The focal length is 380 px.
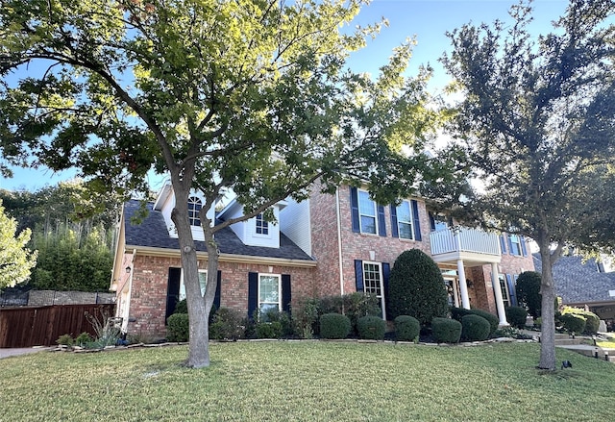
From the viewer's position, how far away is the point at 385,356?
366 inches

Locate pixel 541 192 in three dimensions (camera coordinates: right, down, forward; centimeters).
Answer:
(562, -44, 923)

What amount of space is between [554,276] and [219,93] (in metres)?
31.2

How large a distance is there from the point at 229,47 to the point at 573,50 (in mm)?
7717

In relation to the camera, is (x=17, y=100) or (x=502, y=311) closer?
(x=17, y=100)

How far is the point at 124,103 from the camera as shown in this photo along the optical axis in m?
9.71

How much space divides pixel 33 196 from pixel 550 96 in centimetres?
3716

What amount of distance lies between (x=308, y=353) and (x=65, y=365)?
517 cm

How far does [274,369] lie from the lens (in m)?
7.42

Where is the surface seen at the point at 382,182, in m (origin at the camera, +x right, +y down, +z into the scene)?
(1.80, -0.69, 9.17)

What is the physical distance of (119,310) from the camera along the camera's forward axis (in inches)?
592

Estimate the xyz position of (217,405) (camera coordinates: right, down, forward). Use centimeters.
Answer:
(-126, 273, 539)

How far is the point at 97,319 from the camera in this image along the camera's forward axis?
13.7 metres

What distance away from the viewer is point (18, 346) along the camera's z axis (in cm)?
1377

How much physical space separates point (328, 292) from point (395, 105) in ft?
26.9

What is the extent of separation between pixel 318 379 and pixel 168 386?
2537mm

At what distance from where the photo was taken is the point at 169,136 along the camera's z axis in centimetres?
719

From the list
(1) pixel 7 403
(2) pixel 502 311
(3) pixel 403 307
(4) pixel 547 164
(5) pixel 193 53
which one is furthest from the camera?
(2) pixel 502 311

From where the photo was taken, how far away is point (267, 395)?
588 centimetres

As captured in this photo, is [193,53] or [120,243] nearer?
[193,53]

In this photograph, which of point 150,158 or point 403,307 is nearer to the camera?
point 150,158

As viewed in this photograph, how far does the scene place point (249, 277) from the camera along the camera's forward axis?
1412cm

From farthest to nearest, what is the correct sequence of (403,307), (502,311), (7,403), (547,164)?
(502,311)
(403,307)
(547,164)
(7,403)
